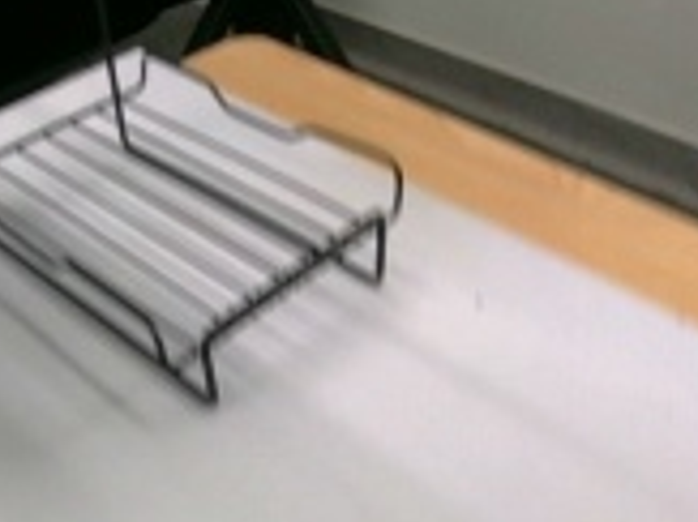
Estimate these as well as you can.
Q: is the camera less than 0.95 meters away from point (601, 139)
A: no
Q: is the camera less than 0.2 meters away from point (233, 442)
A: no
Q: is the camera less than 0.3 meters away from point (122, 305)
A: no
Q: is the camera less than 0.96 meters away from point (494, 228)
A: yes
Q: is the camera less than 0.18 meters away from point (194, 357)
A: no
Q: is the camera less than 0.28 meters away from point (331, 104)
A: no
